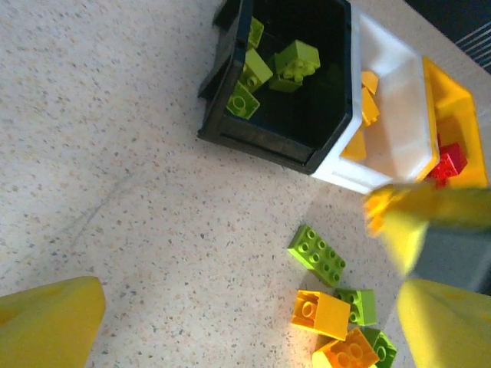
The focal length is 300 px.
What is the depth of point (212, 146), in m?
0.28
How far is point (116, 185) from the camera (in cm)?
22.8
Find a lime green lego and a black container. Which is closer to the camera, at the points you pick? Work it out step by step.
Lime green lego: pixel (308, 247), depth ≈ 28.8 cm
Black container: pixel (295, 126), depth ≈ 31.8 cm
Comparison: 28.8 < 31.8
Closer to the camera: lime green lego
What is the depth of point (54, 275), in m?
0.20
